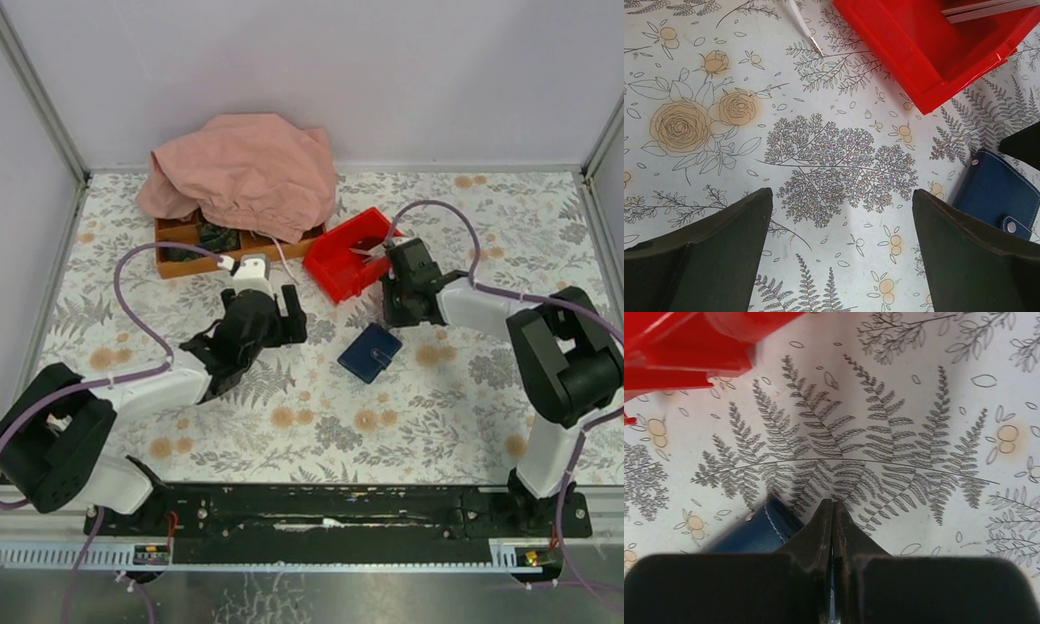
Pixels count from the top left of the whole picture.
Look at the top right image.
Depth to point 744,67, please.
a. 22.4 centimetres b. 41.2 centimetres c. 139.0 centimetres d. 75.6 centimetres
a. 22.4 centimetres
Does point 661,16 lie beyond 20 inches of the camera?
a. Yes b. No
b. No
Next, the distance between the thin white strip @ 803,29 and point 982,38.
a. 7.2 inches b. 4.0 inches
a. 7.2 inches
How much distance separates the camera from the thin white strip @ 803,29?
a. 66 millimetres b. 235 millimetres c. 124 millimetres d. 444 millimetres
b. 235 millimetres
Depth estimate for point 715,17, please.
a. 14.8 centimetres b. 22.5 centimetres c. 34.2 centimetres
b. 22.5 centimetres
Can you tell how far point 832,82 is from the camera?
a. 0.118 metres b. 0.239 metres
b. 0.239 metres
